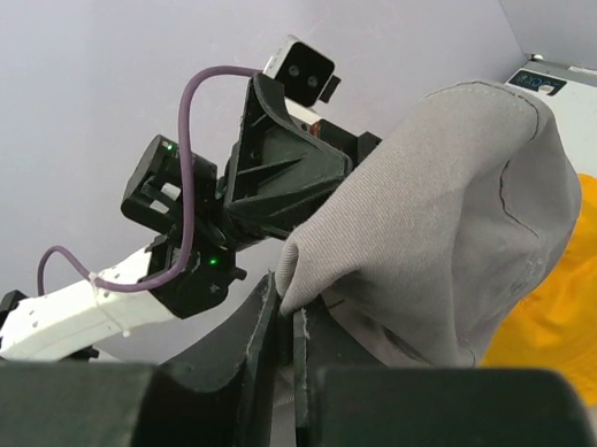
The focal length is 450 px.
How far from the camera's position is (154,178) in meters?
0.335

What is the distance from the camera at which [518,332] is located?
0.382 metres

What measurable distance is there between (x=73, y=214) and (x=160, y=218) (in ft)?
1.564

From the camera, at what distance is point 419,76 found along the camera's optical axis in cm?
83.5

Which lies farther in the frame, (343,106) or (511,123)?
(343,106)

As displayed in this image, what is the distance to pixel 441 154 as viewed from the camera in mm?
128

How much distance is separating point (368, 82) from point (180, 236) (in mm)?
557

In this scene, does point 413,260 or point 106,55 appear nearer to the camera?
point 413,260

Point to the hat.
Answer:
(458, 229)

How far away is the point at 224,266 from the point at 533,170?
284 mm

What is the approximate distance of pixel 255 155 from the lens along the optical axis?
28.8 cm

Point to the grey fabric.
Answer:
(435, 216)

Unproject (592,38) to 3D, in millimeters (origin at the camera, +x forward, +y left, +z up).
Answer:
(701, -466, 293)

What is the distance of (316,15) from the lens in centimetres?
72.7

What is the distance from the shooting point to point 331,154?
233 millimetres

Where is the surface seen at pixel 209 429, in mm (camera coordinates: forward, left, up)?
(44, 9, -20)

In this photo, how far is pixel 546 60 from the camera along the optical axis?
83.6 cm

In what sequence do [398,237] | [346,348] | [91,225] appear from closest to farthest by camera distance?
[346,348] < [398,237] < [91,225]

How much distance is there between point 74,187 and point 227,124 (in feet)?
0.886
